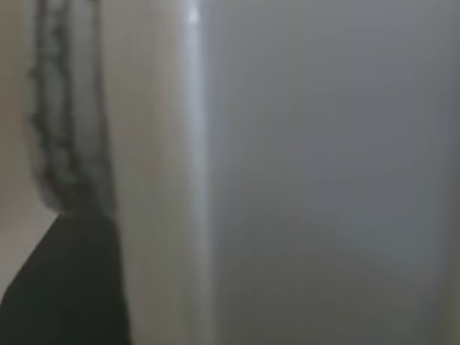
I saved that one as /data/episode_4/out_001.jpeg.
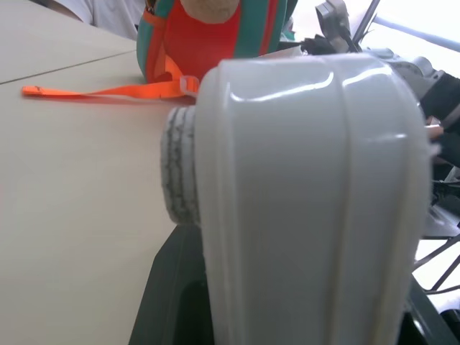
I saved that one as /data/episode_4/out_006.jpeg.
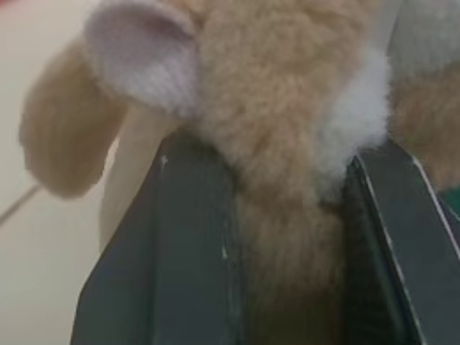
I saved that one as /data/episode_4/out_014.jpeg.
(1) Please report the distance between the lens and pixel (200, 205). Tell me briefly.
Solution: 0.070 m, roughly.
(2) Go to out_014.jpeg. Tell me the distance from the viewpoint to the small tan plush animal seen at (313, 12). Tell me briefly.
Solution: I'd estimate 0.082 m.
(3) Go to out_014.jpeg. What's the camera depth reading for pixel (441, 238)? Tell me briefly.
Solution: Depth: 0.069 m.
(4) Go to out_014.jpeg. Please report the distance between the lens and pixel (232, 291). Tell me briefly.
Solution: I'd say 0.063 m.
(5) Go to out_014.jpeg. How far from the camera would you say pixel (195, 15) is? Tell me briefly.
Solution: 0.085 m, roughly.
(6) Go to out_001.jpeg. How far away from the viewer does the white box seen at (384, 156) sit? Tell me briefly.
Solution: Roughly 0.054 m from the viewpoint.
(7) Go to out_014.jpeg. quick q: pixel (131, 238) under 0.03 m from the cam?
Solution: no
